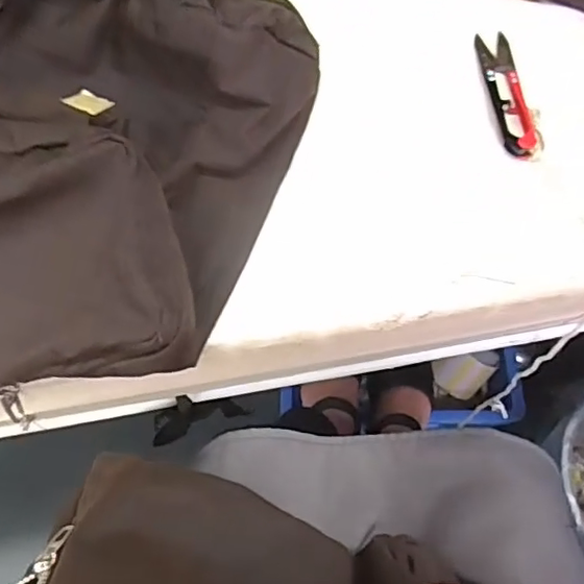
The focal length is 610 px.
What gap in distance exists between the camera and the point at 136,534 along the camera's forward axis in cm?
30.2

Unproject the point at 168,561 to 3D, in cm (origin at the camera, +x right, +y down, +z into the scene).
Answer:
(-6.0, 13.0, 29.6)

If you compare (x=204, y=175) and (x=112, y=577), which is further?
(x=204, y=175)

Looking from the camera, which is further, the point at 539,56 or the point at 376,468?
the point at 376,468

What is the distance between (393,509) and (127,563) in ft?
0.765

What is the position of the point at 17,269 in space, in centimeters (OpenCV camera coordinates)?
(-11.9, -1.0, 26.6)

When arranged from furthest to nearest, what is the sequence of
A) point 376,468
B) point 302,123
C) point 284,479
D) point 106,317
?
point 376,468 → point 284,479 → point 302,123 → point 106,317

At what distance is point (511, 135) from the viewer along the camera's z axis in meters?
0.354

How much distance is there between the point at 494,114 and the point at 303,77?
0.385ft

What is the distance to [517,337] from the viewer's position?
1.408ft

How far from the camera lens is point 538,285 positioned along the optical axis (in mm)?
325

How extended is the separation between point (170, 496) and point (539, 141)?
285 millimetres

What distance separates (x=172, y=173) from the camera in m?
0.321

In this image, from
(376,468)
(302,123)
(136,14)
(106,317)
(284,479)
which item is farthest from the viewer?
(376,468)

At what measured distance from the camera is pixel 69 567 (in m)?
0.282

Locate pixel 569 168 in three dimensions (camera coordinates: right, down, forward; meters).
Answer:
(0.157, -0.070, 0.346)

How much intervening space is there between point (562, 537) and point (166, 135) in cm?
36.4

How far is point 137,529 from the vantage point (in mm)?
305

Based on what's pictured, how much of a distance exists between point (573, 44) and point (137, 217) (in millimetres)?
310

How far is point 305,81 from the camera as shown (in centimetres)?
35.9

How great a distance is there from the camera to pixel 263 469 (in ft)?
1.326

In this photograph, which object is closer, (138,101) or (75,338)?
(75,338)

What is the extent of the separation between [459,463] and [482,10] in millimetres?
316
